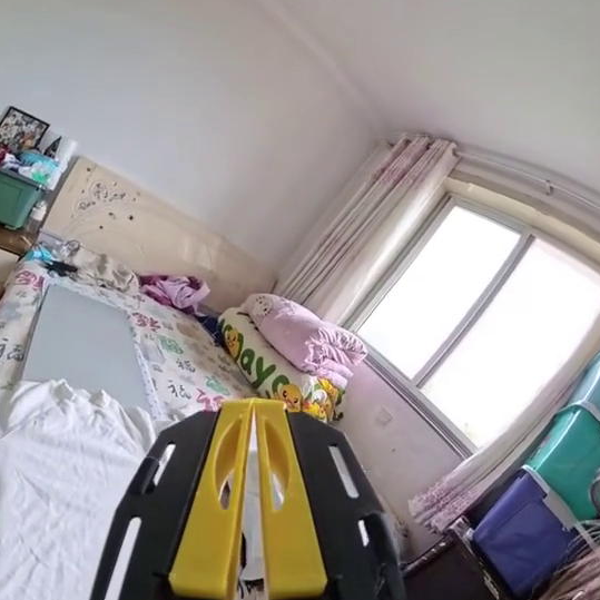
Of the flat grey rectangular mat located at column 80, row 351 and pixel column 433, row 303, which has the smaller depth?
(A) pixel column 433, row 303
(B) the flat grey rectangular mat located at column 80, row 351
(B)
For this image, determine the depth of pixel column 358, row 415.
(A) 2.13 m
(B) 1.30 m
(A)
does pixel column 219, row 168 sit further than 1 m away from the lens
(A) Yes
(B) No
(A)
